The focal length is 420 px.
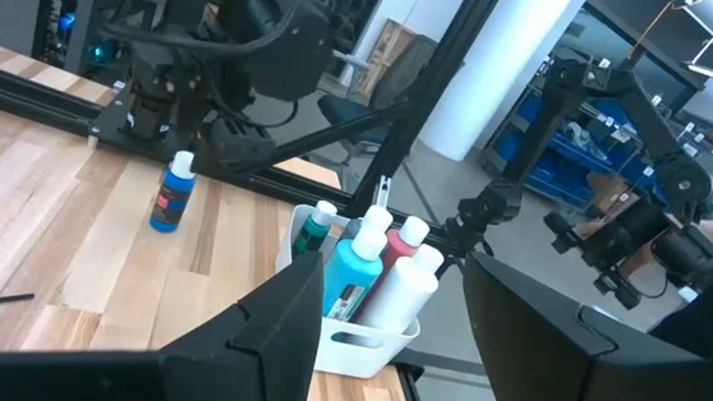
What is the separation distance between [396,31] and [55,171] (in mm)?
4335

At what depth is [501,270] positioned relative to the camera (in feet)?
0.304

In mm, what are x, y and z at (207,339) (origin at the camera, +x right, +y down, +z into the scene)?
(-22, 20, 61)

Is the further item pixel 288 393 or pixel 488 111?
pixel 488 111

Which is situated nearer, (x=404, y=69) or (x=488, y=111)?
(x=404, y=69)

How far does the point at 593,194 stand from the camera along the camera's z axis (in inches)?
173.90

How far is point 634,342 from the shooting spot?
0.201 feet

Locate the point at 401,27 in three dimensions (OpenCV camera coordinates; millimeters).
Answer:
(481, -1828, 4350)

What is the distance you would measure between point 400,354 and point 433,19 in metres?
4.420

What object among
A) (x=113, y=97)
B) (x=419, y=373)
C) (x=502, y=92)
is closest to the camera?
(x=419, y=373)

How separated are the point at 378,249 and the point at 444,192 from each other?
3.275 m

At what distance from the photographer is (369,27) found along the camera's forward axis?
437.3 cm

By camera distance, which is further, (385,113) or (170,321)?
(385,113)

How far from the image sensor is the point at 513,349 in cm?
8.0

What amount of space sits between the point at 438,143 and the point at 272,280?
417.3 cm

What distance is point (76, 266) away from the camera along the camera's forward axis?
1.330 ft

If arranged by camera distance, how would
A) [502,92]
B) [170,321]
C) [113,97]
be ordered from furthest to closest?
[502,92] > [113,97] > [170,321]

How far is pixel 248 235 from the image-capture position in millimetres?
574

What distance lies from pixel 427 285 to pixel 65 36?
7.933 feet

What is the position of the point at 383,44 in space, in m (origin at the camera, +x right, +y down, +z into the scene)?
(0.298, -1.686, 4.446)

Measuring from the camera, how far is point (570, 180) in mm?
4467

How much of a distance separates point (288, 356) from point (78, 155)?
1.955ft

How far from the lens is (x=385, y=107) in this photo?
633 mm
